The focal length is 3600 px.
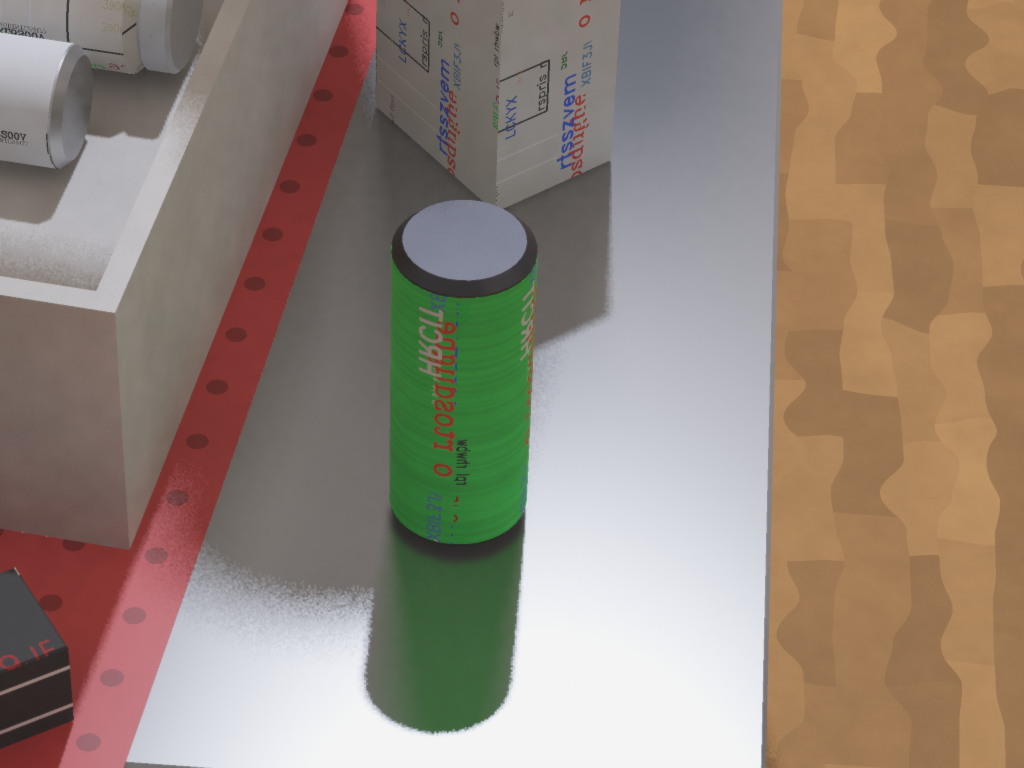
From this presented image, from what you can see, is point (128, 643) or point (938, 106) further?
point (938, 106)

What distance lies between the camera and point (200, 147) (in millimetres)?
1378

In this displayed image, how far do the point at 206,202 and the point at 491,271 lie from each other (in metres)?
0.165

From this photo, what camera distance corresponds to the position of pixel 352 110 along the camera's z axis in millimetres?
1567

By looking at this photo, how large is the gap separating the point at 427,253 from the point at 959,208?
1.551 m

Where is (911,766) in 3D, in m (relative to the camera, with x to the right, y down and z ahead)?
(0.263, 0.252, 2.367)

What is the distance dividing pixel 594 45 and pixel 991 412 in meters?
1.182

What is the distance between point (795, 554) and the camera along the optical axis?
2.509 meters

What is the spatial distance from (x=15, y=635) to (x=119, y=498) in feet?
0.294

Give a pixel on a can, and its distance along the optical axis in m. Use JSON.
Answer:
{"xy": [461, 371], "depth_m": 1.306}

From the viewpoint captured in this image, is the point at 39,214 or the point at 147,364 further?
the point at 39,214

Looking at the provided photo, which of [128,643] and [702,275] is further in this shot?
[702,275]

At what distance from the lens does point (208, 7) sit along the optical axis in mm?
1614

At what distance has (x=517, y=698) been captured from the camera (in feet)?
4.316

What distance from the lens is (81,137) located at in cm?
152.9

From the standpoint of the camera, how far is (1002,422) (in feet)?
8.579

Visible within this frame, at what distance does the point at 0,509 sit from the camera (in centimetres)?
136.5

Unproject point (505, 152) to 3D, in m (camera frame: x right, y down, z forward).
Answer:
(-0.003, -0.096, 1.500)
